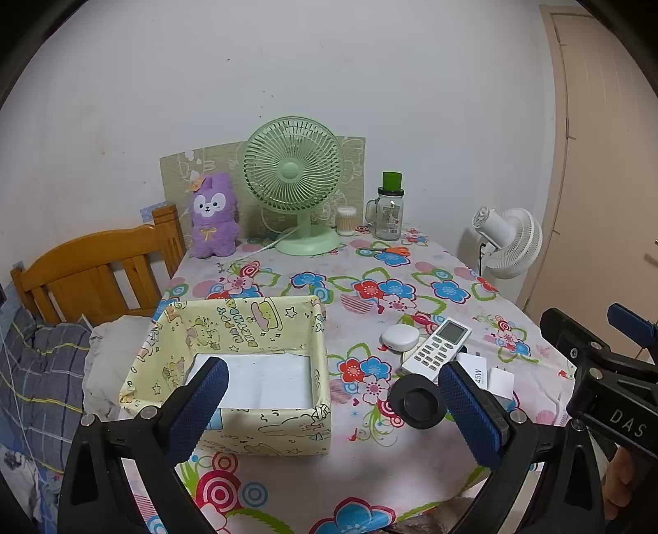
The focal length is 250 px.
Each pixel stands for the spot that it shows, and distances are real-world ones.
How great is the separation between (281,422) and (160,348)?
175 millimetres

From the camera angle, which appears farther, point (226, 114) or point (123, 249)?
point (123, 249)

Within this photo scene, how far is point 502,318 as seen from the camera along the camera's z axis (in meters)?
0.393

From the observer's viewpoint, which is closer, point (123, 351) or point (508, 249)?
point (123, 351)

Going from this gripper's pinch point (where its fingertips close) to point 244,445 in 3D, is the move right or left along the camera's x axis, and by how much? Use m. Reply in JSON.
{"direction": "left", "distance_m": 0.080}

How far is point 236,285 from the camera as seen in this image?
49.4cm

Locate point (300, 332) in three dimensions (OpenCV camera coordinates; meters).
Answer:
(-0.039, 0.056, 0.310)

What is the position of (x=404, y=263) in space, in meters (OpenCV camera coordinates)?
(0.167, -0.055, 0.567)

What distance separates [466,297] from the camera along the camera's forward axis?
0.452 metres

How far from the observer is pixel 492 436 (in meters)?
0.057

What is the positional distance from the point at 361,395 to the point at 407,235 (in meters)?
0.556

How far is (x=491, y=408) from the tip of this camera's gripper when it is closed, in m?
0.084

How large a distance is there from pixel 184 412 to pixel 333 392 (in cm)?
24.4

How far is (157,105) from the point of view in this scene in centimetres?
42.9

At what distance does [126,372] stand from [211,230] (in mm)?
394

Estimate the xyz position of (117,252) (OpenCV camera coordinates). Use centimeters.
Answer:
(-65.6, -10.6, 56.5)

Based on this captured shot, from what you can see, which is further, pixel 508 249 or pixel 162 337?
pixel 508 249

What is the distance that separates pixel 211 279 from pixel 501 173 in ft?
3.701

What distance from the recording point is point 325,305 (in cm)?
43.6

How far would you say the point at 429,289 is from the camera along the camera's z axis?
47.6 centimetres

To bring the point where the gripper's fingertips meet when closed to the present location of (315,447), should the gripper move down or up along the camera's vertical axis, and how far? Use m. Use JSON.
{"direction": "down", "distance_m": 0.115}

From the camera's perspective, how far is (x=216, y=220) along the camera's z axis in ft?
1.873

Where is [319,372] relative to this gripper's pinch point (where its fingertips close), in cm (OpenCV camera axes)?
(-1.0, 3.6, 7.1)

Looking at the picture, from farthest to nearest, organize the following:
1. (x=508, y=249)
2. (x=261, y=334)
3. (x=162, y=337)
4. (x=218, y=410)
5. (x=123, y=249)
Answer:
(x=508, y=249) > (x=123, y=249) > (x=261, y=334) > (x=162, y=337) > (x=218, y=410)

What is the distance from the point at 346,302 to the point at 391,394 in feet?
0.648

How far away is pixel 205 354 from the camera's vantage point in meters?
0.318

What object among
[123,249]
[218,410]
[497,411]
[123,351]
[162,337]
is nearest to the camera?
[497,411]
